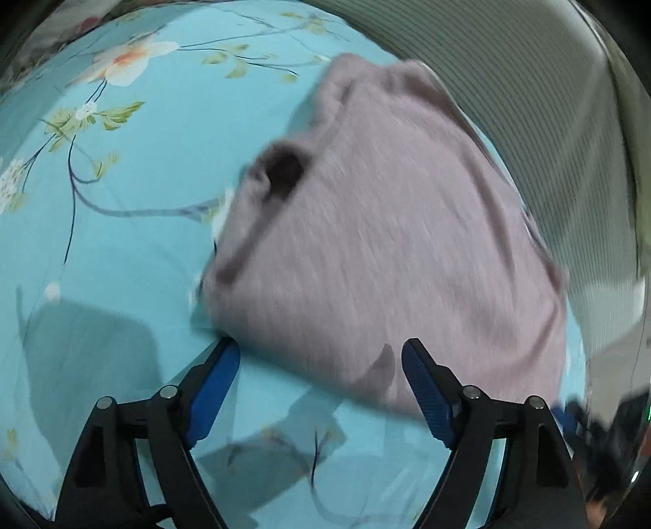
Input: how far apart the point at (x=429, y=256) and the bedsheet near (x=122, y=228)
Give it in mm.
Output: about 176 mm
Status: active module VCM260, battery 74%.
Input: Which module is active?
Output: The active module is VCM260.
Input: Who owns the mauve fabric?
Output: Can't tell from the photo.
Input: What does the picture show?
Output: A robot gripper is open in front of a folded mauve cloth on a blue floral sheet.
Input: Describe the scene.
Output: A mauve piece of soft fabric lies folded on a light blue sheet printed with flowers and branches. Two black gripper fingers with blue pads reach in from the bottom edge, and pale green ribbed fabric is at the upper right.
